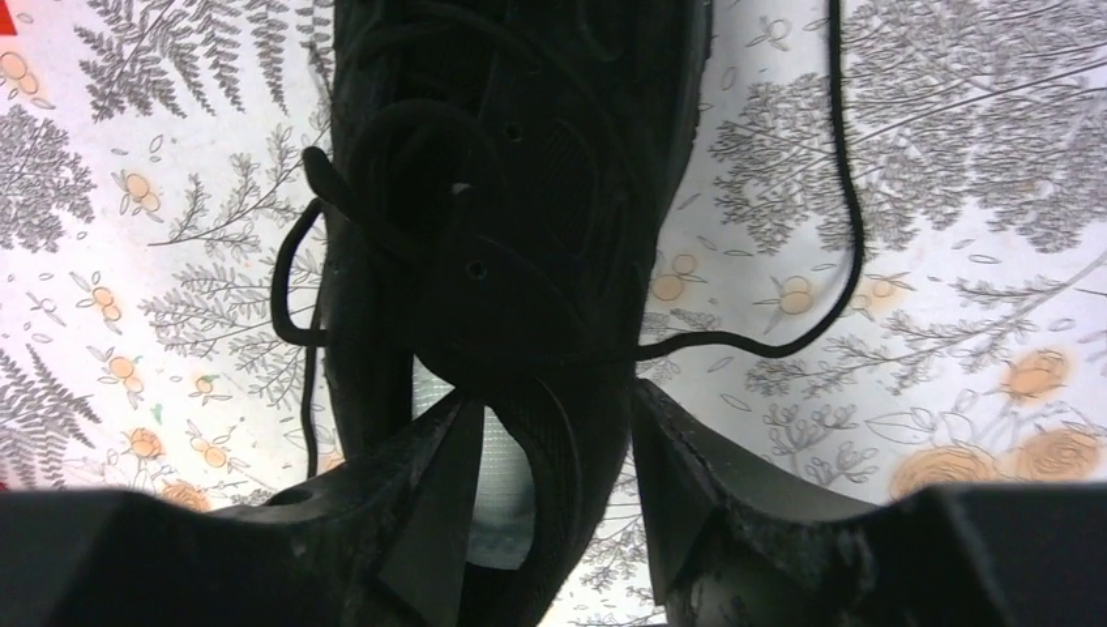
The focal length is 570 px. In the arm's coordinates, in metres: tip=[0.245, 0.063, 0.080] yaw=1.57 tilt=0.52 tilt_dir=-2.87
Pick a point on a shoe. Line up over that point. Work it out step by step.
Shoe: pixel (517, 103)
Spot straight below the gripper: (555, 389)
Offset right in the image ≈ -0.007 m
Offset up in the image ≈ 0.070 m
Image right, in the arm's axes = (cos(yaw), sin(yaw)) = (cos(1.57), sin(1.57)) = (0.001, 1.000)
Image up, in the arm's axes = (-sin(yaw), cos(yaw)) = (-1.000, 0.001)
Move = offset right · image right + offset up · image up = -0.007 · (0.001, 1.000) + 0.070 · (-1.000, 0.001) = (-0.070, -0.007) m
New position = tip + move = (0.245, 0.063) + (-0.070, -0.007) = (0.175, 0.056) m
Length of the move = √((-0.070)² + (-0.007)²) = 0.070 m
Lined up already (within 0.02 m)? 0.070 ≥ 0.02, so no
